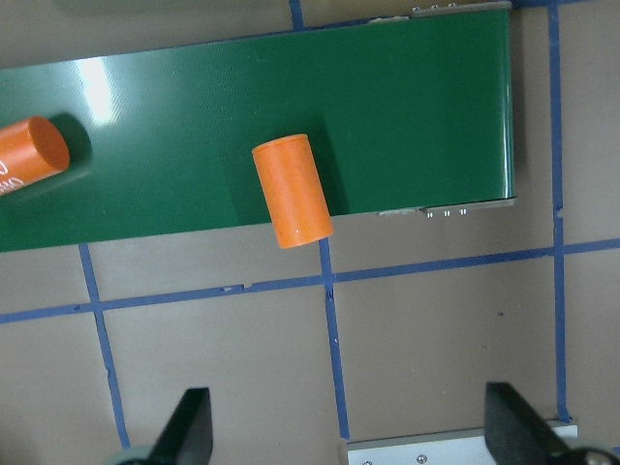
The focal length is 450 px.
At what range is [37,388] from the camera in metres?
0.492

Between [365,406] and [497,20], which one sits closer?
[497,20]

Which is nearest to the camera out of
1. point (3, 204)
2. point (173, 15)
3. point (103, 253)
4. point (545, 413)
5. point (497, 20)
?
point (497, 20)

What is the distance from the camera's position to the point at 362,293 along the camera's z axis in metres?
0.469

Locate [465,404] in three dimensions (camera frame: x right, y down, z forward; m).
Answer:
(0.167, 0.188, 0.491)

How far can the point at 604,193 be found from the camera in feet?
1.466

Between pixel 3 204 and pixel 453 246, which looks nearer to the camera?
pixel 3 204

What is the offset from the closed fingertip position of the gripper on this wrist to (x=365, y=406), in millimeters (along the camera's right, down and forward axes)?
(47, 132, 333)

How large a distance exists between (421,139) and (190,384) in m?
0.349

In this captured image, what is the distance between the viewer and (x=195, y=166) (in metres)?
0.378

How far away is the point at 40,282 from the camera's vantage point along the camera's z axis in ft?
1.538

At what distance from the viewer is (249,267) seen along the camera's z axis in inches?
18.28

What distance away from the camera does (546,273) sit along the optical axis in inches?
18.23

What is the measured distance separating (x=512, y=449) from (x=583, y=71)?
1.378ft

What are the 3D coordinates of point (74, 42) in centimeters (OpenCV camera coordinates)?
(-22.6, -18.1, 42.5)

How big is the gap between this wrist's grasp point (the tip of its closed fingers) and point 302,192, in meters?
0.211

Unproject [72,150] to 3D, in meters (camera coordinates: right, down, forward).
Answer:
(-0.202, -0.069, 0.378)

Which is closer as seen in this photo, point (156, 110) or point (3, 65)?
point (156, 110)

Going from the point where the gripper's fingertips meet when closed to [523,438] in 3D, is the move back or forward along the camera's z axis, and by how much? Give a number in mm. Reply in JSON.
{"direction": "back", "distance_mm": 42}

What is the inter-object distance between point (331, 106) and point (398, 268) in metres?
0.184

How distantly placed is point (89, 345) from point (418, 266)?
14.13 inches

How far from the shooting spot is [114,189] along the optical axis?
38.2 cm

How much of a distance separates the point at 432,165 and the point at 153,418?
1.310 ft

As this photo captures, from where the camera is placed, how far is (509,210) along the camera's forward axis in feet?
1.480

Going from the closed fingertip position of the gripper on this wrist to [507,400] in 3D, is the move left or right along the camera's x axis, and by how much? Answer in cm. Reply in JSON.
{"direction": "right", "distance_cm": 4.5}

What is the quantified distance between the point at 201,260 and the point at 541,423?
38.8 centimetres

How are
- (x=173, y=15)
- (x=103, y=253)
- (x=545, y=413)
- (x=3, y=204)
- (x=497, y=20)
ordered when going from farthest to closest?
(x=545, y=413) → (x=103, y=253) → (x=173, y=15) → (x=3, y=204) → (x=497, y=20)
